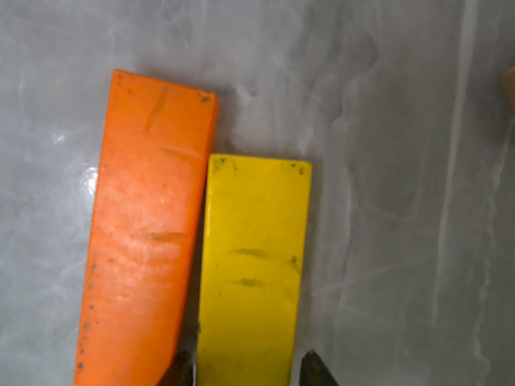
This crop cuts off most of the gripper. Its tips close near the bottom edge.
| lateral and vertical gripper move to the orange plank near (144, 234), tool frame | 2.9cm to the left; 4.2cm up |
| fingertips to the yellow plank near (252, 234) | 4.3cm |
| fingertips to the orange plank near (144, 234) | 5.2cm |
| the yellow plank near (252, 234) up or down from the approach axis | up |
